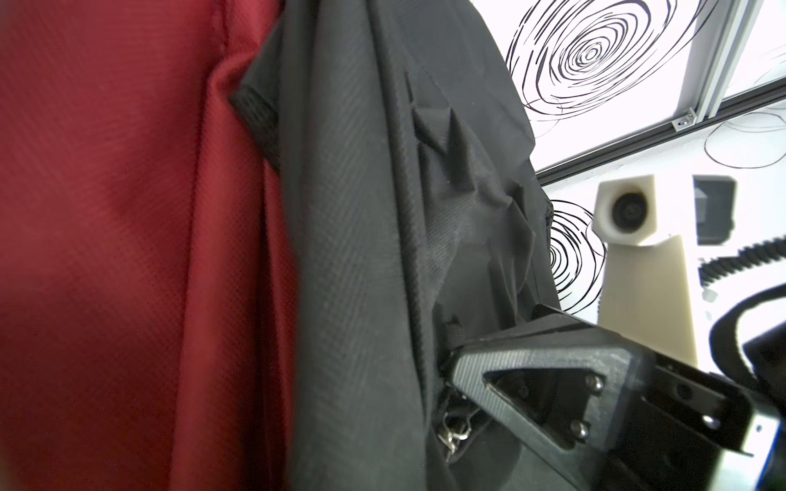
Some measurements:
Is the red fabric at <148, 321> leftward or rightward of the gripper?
I'd say left.
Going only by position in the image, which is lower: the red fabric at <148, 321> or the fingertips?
The fingertips are lower in the image.
